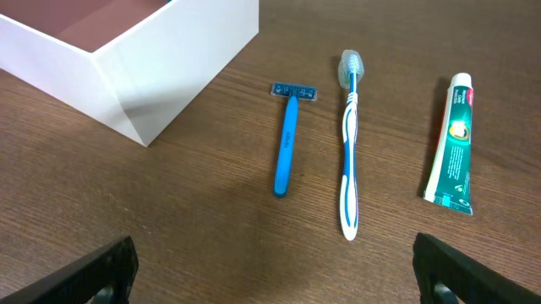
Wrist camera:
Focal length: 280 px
Poking the toothpaste tube at 453,143 so it drifts toward the toothbrush at 349,152: left or right side, as the camera sees it?
(1) left
(2) right
Answer:
(2) right
If the camera were rotated 180 degrees about its viewing axis, would the toothpaste tube at 453,143 appear to the right of the gripper?
(1) no
(2) yes
Answer:
(1) no
